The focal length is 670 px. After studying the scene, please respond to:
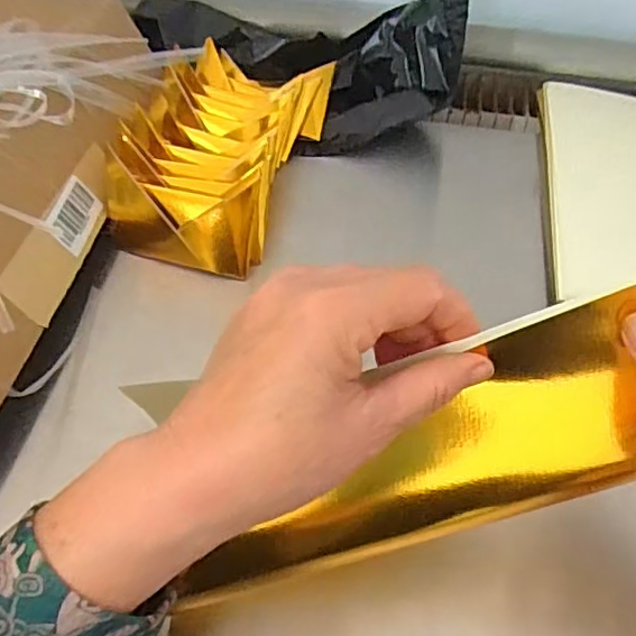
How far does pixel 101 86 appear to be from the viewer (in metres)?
0.45

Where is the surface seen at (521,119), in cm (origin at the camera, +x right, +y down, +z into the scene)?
(17.8, -17.3, 58.7)

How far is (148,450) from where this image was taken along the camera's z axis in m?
0.24

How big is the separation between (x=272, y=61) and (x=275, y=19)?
5.2 cm

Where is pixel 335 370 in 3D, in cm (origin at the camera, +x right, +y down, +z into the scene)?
(0.6, 1.8, 22.5)

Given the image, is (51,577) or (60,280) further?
(60,280)

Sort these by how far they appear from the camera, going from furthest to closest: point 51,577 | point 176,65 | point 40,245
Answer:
point 176,65, point 40,245, point 51,577

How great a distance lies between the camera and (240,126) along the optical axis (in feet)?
1.66

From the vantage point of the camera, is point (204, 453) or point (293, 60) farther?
point (293, 60)

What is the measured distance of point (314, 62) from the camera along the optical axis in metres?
0.55

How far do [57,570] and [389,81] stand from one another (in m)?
0.47

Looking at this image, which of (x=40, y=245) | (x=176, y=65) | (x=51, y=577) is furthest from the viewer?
(x=176, y=65)

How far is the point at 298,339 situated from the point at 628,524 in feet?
0.92

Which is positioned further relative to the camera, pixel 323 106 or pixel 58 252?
pixel 323 106

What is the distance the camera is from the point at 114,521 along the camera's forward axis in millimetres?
226

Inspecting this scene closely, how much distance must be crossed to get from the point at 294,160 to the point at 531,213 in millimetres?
189

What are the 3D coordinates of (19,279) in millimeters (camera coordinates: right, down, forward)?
(-171, -22, 382)

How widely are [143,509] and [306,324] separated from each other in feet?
0.28

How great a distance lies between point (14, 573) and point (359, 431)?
12.8 cm

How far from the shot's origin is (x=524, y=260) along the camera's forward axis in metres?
0.48

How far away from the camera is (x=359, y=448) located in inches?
9.38

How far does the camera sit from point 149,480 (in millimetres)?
230

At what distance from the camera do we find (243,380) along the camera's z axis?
0.765 ft
